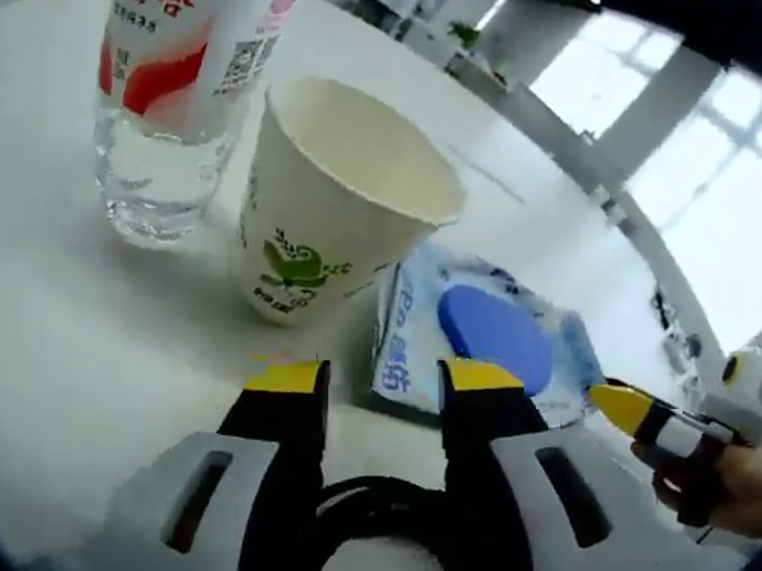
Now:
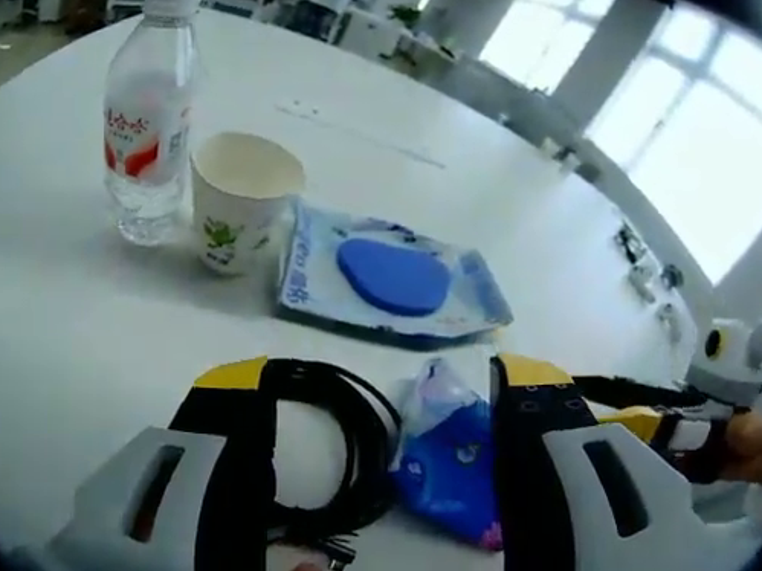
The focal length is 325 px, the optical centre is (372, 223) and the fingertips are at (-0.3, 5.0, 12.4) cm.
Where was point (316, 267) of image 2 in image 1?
[417, 327]
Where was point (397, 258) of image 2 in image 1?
[501, 316]
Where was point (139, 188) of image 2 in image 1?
[151, 143]
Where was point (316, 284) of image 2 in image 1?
[415, 355]
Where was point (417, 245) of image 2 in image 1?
[519, 299]
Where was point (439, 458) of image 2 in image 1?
out of view
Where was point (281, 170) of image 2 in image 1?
[417, 171]
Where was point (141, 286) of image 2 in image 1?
[143, 317]
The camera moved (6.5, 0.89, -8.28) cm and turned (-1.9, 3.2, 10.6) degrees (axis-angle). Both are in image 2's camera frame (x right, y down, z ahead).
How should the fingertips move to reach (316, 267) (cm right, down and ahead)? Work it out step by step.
Match in image 1: (417, 327)
Lens distortion: small
With the camera's turn undone = (417, 327) rotated by (1.9, -3.2, -10.6) degrees = (415, 306)
Parallax in x = 415 - 316 = 99 px
Pixels from centre = 415 - 372 = 43 px
Depth = (focal length * move right - pixels from centre * move ahead) / parallax = (325 * 6.5 - 43 * (-8.28)) / 99 = (2112.5 - (-356.04)) / 99 = 2468.54 / 99 = 24.9 cm
Right of the camera = (x - centre x) * depth / focal length = (316 - 372) * 24.9 / 325 = -4.3 cm
Down from the camera = (y - centre y) * depth / focal length = (267 - 223) * 24.9 / 325 = 3.4 cm
Offset = (right, down, depth) - fingertips = (-4.3, 3.4, 24.9) - (-0.3, 5.0, 12.4) = (-4.0, -1.6, 12.5) cm
Between the fingers? no
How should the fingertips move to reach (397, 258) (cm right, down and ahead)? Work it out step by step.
Match in image 1: (501, 316)
Lens distortion: too large to triangulate
Depth: about 29.2 cm
Right of the camera = (x - centre x) * depth / focal length = (397 - 372) * 29.2 / 325 = 2.2 cm
Down from the camera = (y - centre y) * depth / focal length = (258 - 223) * 29.2 / 325 = 3.1 cm
Offset = (right, down, depth) - fingertips = (2.2, 3.1, 29.2) - (-0.3, 5.0, 12.4) = (2.5, -1.9, 16.8) cm
Between the fingers? no
